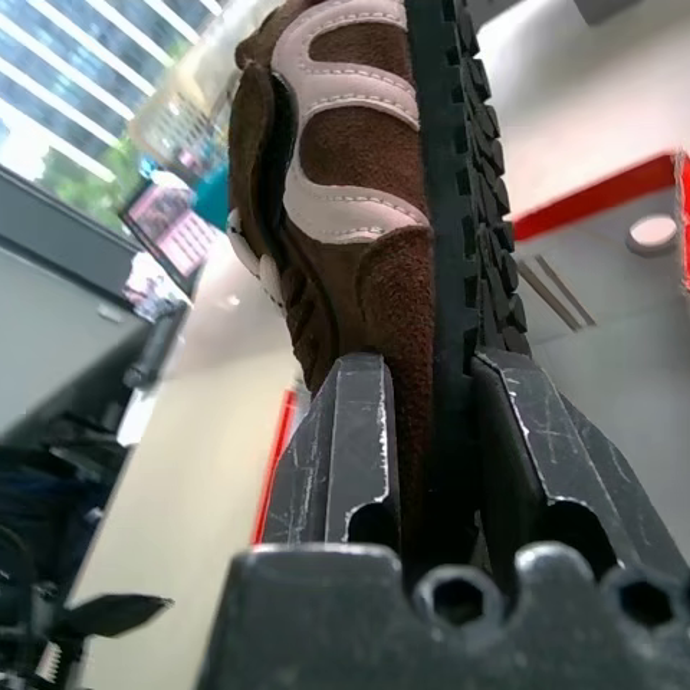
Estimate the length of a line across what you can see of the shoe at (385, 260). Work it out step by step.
True span ≈ 5.8 cm
Edge pixels: (259, 278), (511, 243)
Span in pixels = √((511 - 259)² + (278 - 243)²) = 254 px
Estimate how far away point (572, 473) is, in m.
0.066
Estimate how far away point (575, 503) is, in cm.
6.2
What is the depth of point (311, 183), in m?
0.112
